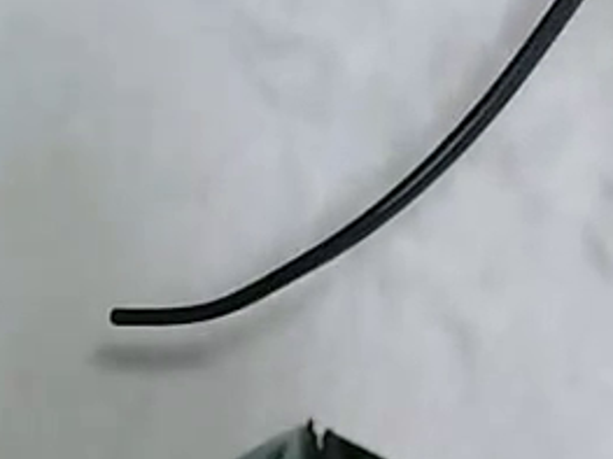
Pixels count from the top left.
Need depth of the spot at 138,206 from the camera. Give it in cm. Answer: 19.1 cm
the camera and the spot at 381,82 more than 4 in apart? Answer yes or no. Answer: Yes
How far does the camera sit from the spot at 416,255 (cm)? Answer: 17.5 cm
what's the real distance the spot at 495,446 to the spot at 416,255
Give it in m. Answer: 0.034 m
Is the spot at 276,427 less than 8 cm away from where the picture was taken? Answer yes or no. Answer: No
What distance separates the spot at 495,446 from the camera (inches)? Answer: 6.4 in
